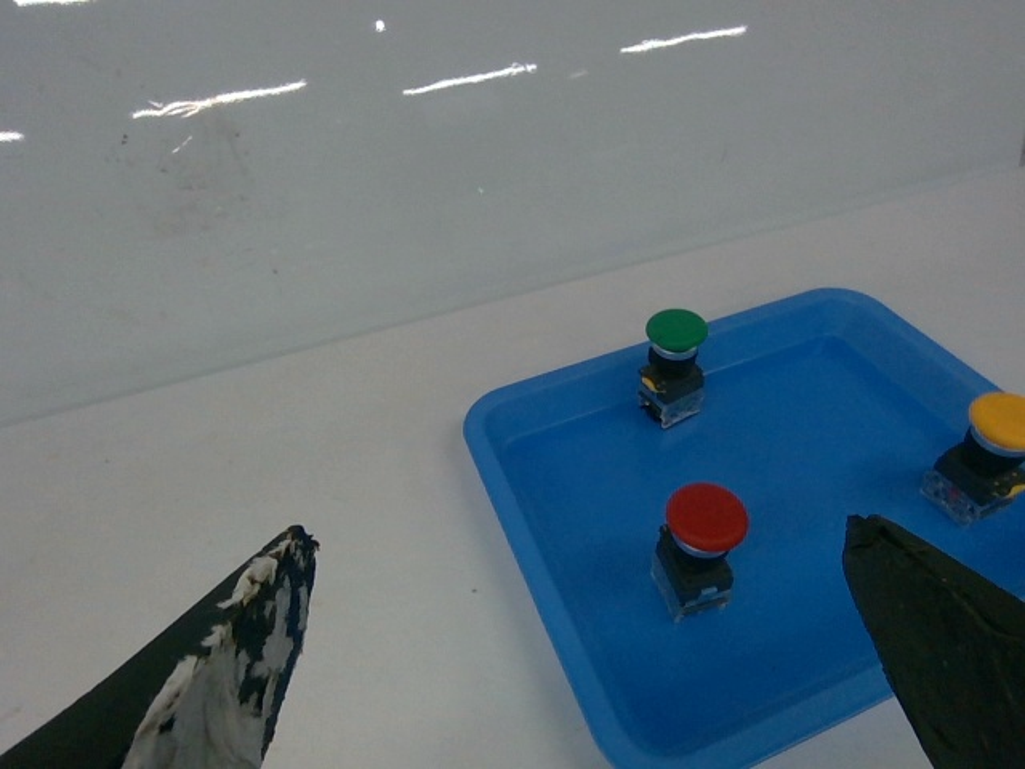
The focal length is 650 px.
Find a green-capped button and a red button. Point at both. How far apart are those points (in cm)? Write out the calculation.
Green-capped button: at (675, 329), depth ≈ 39.8 cm
Red button: at (707, 516), depth ≈ 29.9 cm
Offset across the image ≈ 9.9 cm
Depth offset = 39.8 - 29.9 = 9.9 cm
Total distance = √(offset across the image² + depth offset²) = √(9.9² + 9.9²) = 14.0 cm
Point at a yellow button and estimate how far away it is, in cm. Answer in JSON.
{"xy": [995, 412], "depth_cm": 33.3}
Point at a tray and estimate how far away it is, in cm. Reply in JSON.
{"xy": [835, 404], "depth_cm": 44.5}
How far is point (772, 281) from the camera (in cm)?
55.8
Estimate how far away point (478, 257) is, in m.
0.573
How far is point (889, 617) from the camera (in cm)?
9.0
